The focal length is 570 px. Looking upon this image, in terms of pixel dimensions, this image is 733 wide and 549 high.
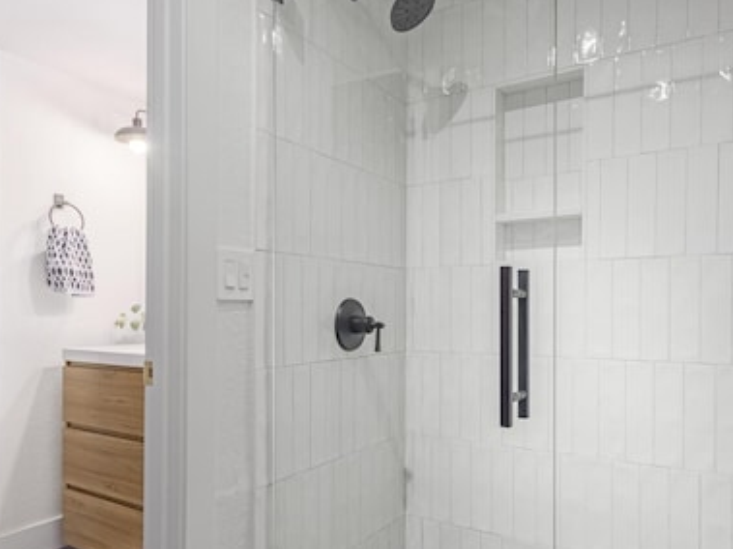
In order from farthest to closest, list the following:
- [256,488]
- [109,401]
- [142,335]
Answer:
[142,335]
[109,401]
[256,488]

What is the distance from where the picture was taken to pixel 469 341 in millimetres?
1513

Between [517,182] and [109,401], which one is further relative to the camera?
[109,401]

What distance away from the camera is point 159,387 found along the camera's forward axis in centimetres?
125

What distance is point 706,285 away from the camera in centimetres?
145

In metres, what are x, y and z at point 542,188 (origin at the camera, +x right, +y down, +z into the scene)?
(0.46, -0.22, 1.51)

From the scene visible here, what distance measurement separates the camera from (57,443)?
104 inches

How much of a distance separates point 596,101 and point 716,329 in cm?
66

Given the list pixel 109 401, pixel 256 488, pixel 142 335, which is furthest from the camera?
pixel 142 335

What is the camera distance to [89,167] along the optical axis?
2900mm

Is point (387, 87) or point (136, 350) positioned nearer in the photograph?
point (387, 87)

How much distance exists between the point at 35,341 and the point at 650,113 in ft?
8.59

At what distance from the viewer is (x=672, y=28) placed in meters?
1.51

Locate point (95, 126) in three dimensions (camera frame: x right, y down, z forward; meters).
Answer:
(-1.38, -0.74, 2.94)

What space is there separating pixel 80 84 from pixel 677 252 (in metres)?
2.78

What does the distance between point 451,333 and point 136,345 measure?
6.59ft

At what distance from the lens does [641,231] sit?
1.52 m

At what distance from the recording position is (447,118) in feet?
5.15

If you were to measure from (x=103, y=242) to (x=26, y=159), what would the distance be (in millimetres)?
523

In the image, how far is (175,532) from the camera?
1.21 metres

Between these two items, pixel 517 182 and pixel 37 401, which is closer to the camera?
pixel 517 182

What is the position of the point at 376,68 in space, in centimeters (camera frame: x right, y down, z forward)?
(2, -55, 157)

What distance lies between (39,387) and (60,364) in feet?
0.47
